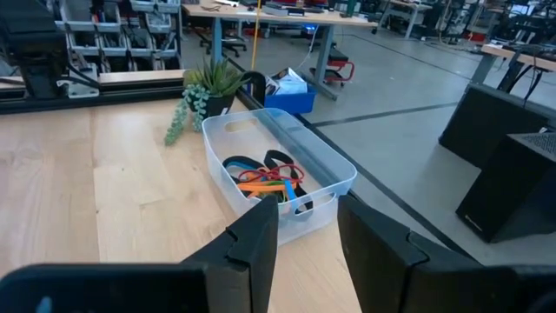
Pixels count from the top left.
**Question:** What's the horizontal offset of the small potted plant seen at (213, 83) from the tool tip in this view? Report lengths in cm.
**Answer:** 13.2 to the left

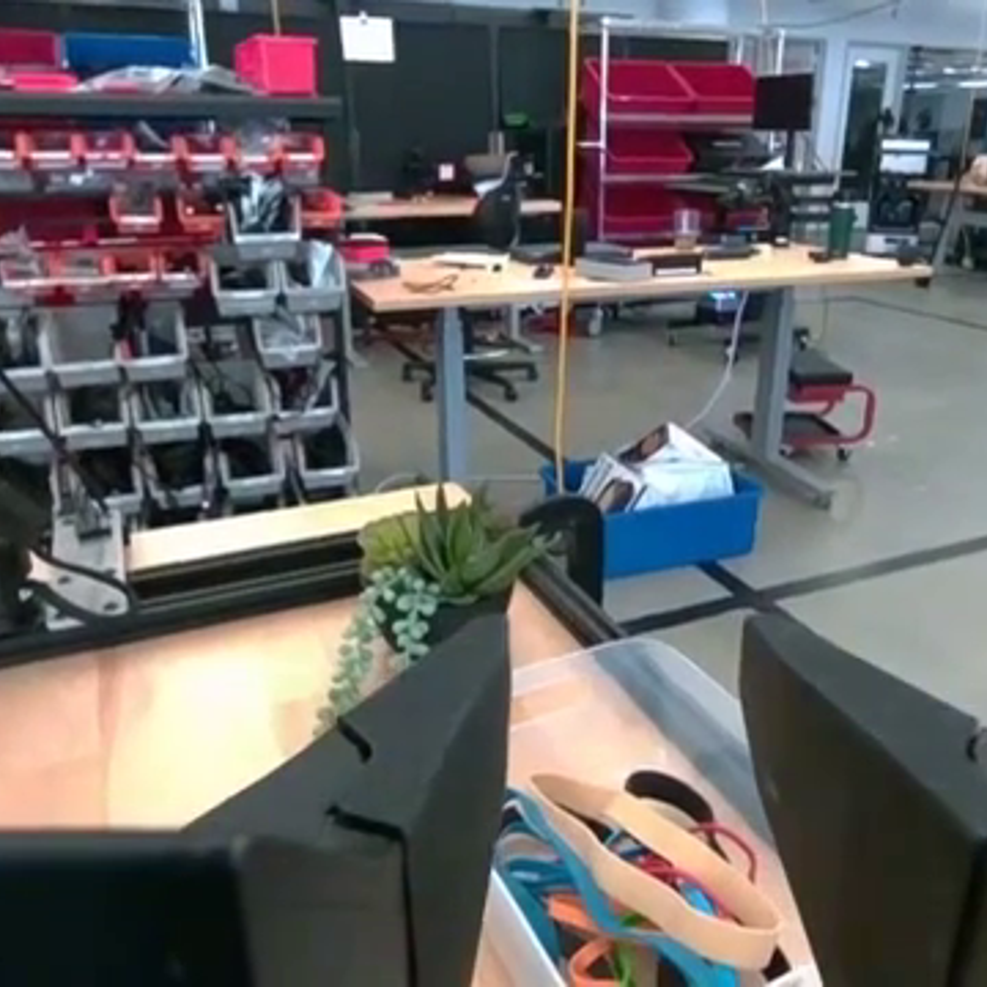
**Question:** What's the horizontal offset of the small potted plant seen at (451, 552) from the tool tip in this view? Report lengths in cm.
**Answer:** 6.4 to the left

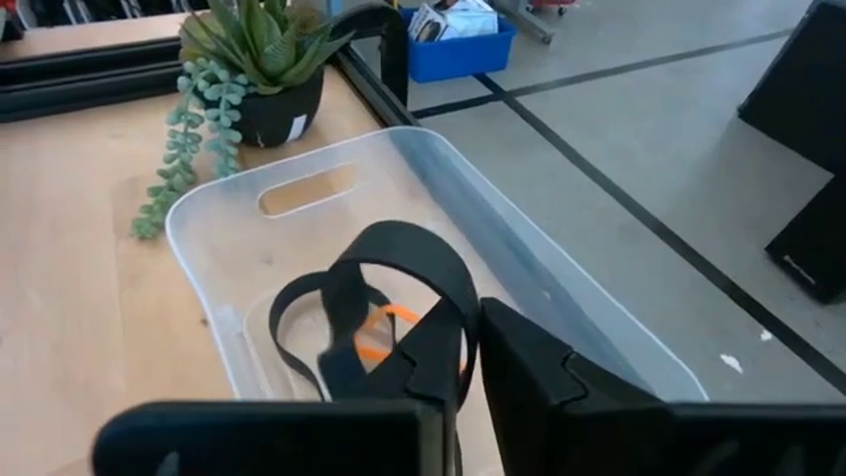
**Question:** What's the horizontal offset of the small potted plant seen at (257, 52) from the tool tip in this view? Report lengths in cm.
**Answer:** 12.0 to the left

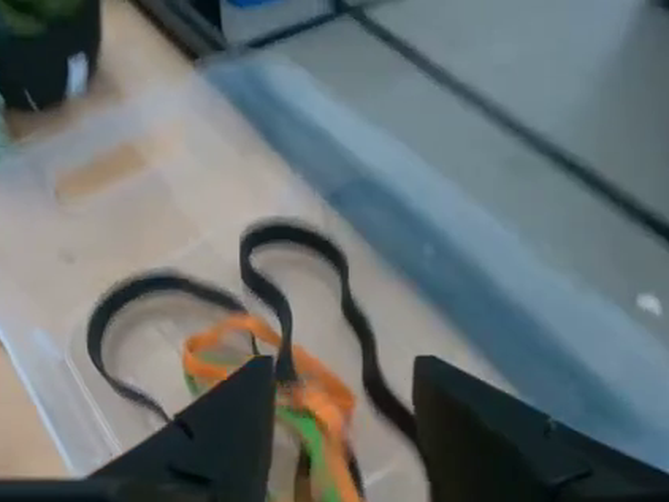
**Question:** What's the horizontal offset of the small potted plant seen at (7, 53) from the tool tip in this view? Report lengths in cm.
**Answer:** 15.3 to the left

